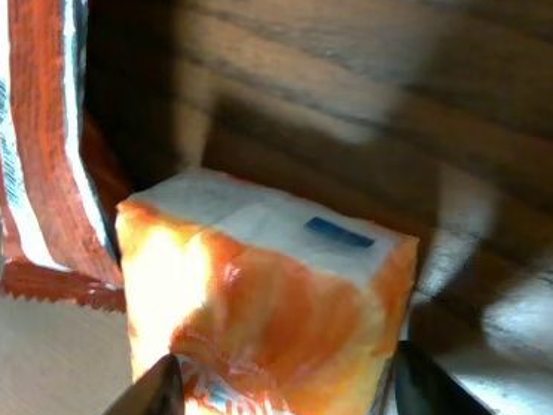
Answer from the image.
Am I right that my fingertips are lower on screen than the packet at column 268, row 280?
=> Yes
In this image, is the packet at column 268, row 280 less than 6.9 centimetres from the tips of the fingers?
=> Yes
